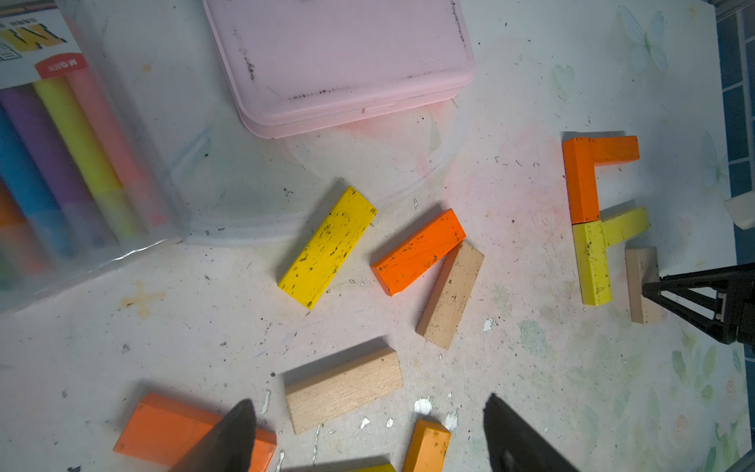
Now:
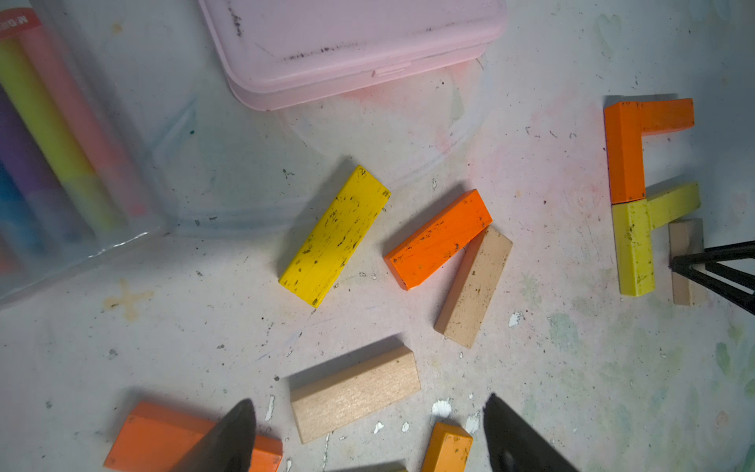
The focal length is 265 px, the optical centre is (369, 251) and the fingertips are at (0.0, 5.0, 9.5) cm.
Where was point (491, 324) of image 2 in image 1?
[467, 329]
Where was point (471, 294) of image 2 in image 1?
[448, 300]
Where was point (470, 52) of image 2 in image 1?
[445, 94]
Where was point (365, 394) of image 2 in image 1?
[353, 389]
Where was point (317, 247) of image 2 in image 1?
[312, 256]
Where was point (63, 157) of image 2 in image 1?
[96, 174]
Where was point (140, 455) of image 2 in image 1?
[147, 440]
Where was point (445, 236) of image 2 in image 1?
[424, 249]
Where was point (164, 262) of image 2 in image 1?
[176, 267]
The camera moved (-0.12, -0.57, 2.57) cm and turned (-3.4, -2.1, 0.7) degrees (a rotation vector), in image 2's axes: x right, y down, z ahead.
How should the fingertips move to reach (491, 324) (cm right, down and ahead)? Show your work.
In image 1: (467, 329)
Lens distortion: small
With the camera's turn undone = (467, 329) rotated by (3.4, 2.1, -0.7) degrees = (477, 312)
Shift in x = 477 − 491 = -14 px
Pixels from centre = 477 − 369 = 108 px
Depth = (focal length × move right − pixels from centre × move ahead) / shift = (265 × (-0.12) − 108 × 2.57) / (-14) = (-31.8 − 277.56) / (-14) = -309.36 / (-14) = 22.1 cm
Right of the camera ≈ 10.2 cm
Down from the camera ≈ 5.7 cm
From the fingertips = (right, down, depth) − fingertips = (10.2, 5.7, 22.1) − (0.0, 5.0, 9.5) = (10.2, 0.7, 12.6) cm
Between the fingers? no
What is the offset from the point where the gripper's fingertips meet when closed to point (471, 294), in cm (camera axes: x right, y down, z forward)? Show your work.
In image 1: (448, 300)
Lens distortion: small
With the camera's turn undone = (448, 300) rotated by (3.4, 2.1, -0.7) degrees = (458, 283)
Shift in x = 458 − 471 = -13 px
Pixels from centre = 458 − 369 = 89 px
Depth = (focal length × move right − pixels from centre × move ahead) / shift = (265 × (-0.12) − 89 × 2.57) / (-13) = (-31.8 − 228.73) / (-13) = -260.53 / (-13) = 20.0 cm
Right of the camera ≈ 7.7 cm
Down from the camera ≈ 3.0 cm
From the fingertips = (right, down, depth) − fingertips = (7.7, 3.0, 20.0) − (0.0, 5.0, 9.5) = (7.7, -2.0, 10.5) cm
Between the fingers? no
